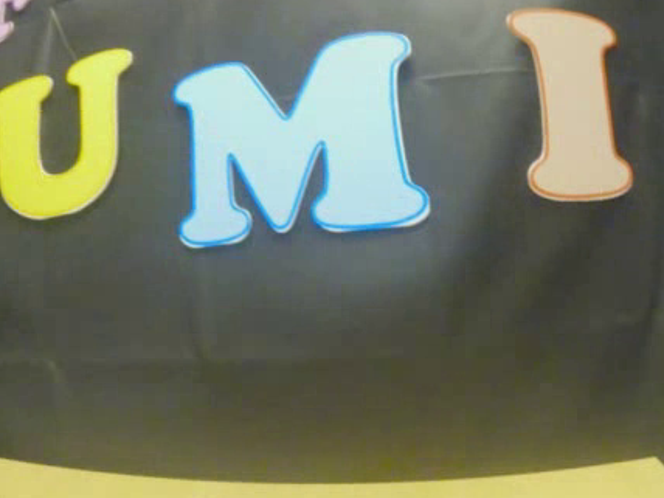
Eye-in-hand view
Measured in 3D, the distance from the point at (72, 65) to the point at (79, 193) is twenty-seven centimetres.
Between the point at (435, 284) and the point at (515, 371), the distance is seventeen centimetres.
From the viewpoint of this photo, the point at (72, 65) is seventy-four centimetres away.
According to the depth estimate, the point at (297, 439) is sixty-six centimetres from the camera.
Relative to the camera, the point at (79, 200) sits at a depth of seventy-four centimetres.
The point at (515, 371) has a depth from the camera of sixty centimetres.
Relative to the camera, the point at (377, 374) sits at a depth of sixty-four centimetres.
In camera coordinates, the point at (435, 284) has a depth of sixty-one centimetres.
